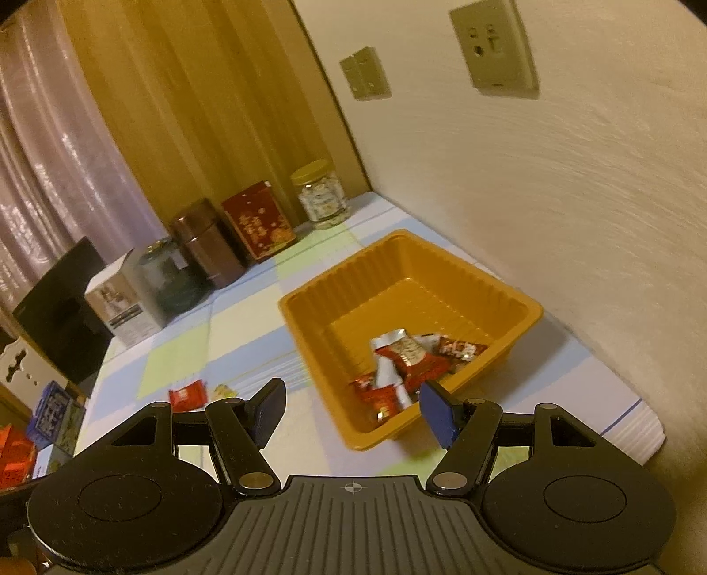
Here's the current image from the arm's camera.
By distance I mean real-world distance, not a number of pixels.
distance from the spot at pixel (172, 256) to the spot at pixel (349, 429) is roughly 24.1 inches
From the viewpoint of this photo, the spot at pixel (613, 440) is 8.1 inches away.
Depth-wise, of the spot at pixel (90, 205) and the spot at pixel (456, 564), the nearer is the spot at pixel (456, 564).
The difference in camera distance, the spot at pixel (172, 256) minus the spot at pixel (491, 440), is 23.6 inches.
